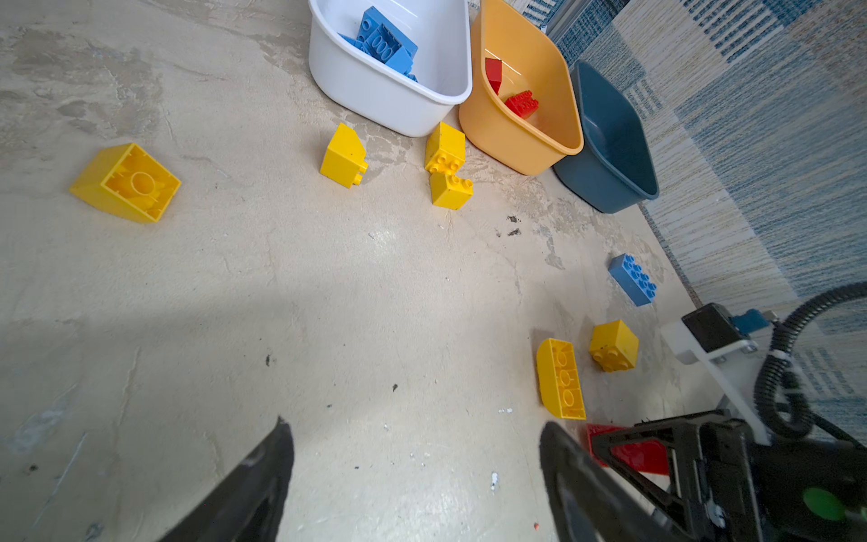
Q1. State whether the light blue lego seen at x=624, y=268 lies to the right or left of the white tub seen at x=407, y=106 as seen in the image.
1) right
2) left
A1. 1) right

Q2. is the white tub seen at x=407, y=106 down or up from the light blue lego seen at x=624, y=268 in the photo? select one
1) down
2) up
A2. 2) up

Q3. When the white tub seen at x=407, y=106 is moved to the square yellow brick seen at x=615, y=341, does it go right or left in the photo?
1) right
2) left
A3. 1) right

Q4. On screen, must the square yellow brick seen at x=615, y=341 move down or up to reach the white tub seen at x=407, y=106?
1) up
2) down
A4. 1) up

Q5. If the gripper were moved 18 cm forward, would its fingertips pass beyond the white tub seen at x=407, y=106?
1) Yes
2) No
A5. 2) No

